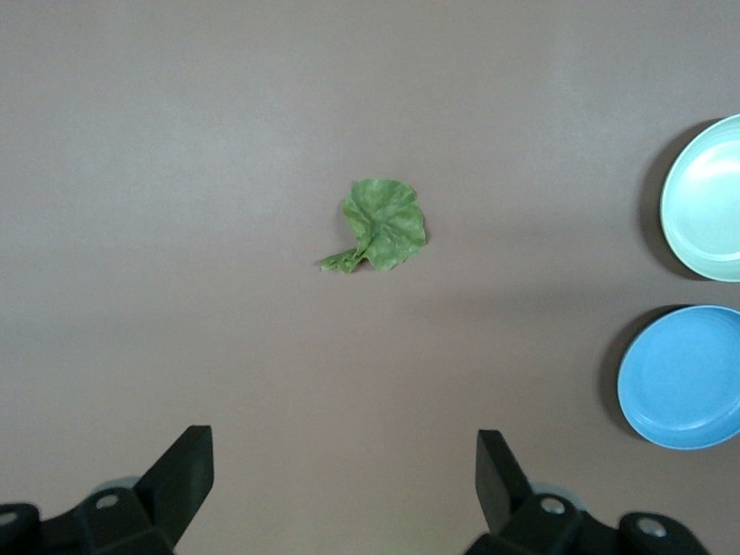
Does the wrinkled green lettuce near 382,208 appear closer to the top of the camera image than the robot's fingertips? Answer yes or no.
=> Yes.
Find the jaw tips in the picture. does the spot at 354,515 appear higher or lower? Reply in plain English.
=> In the picture, the spot at 354,515 appears lower than the jaw tips.
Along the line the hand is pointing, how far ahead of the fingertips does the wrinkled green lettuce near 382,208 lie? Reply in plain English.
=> The along-axis distance from the fingertips to the wrinkled green lettuce near 382,208 works out to 394 mm.
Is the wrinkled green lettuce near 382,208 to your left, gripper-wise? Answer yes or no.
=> No.
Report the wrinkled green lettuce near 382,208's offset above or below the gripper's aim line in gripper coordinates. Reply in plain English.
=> In gripper coordinates, the vertical correction needed to align with the wrinkled green lettuce near 382,208 is 118 mm up.
